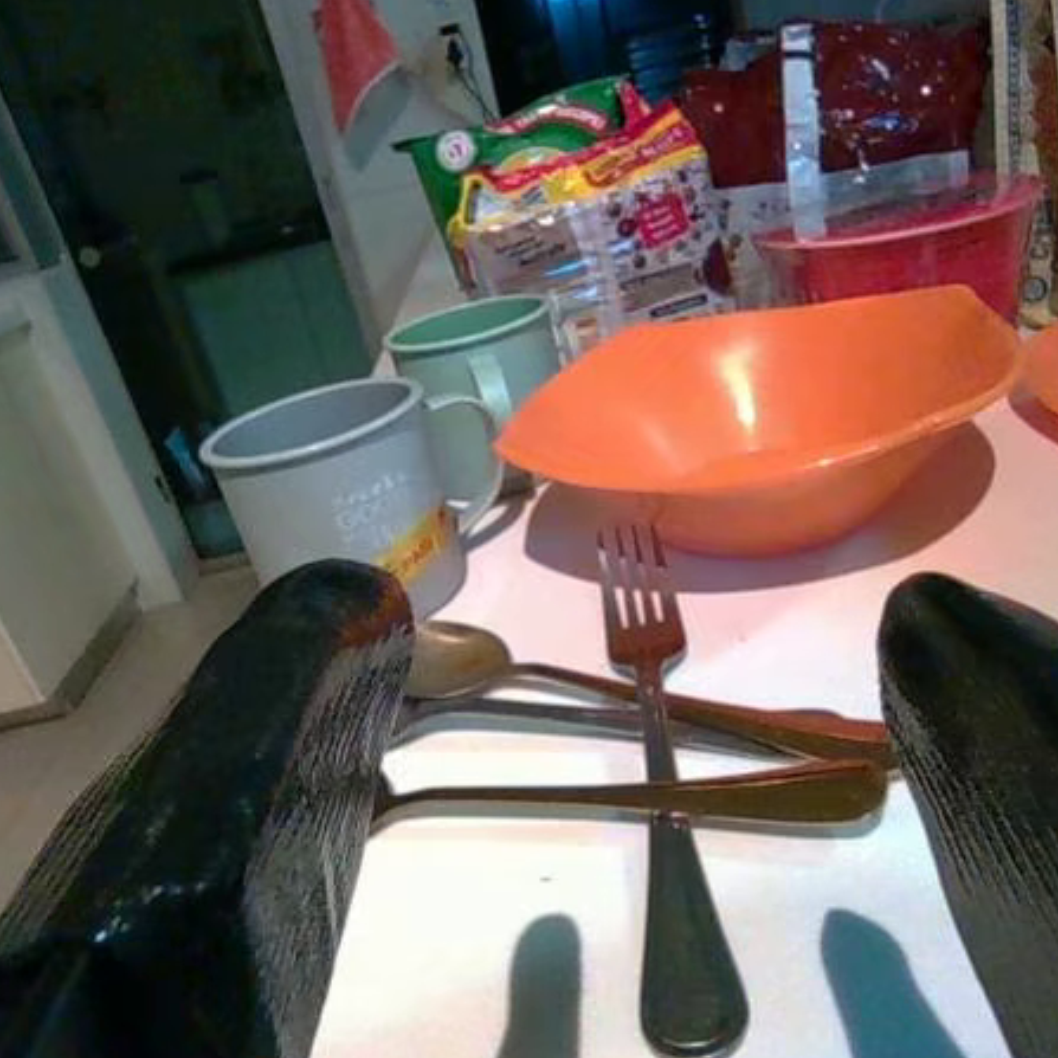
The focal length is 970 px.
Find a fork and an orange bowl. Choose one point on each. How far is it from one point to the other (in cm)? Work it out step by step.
Fork: at (692, 1004), depth ≈ 18.4 cm
Orange bowl: at (765, 429), depth ≈ 39.5 cm
Gap across the image ≈ 14.2 cm
Depth gap = 39.5 − 18.4 = 21.1 cm
Straight-line distance = √(gap across the image² + depth gap²) = √(14.2² + 21.1²) = 25.4 cm
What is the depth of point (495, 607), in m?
0.347
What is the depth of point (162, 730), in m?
0.070
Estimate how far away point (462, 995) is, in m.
0.200
